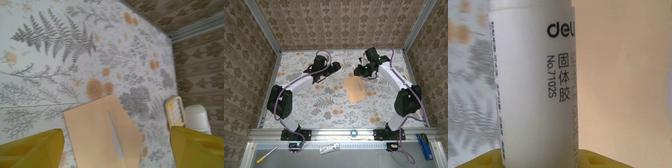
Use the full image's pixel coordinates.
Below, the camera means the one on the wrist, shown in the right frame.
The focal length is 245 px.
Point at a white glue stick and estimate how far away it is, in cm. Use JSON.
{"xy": [532, 64], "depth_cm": 6.3}
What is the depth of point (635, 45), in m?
0.228
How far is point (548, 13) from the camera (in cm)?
6.1
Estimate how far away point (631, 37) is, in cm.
22.9
